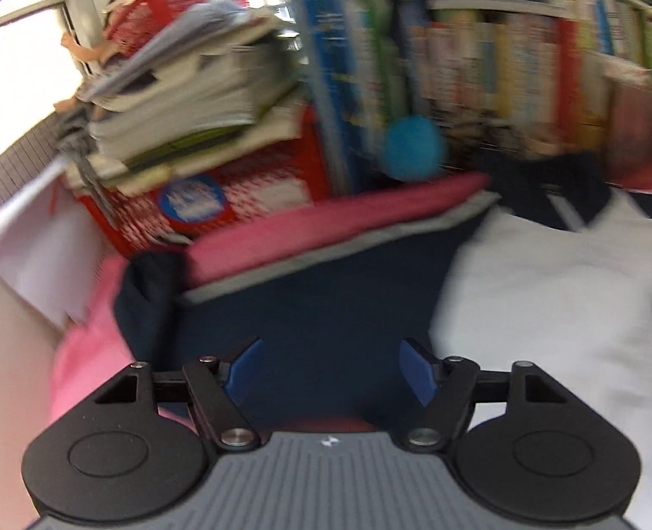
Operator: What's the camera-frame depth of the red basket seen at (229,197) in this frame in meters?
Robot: It's roughly 0.388 metres from the lens.
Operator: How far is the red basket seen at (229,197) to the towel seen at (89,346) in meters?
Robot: Best guess: 0.274 metres.
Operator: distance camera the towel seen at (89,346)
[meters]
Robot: 0.317 metres, roughly.
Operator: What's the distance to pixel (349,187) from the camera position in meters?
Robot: Depth: 0.382 metres.
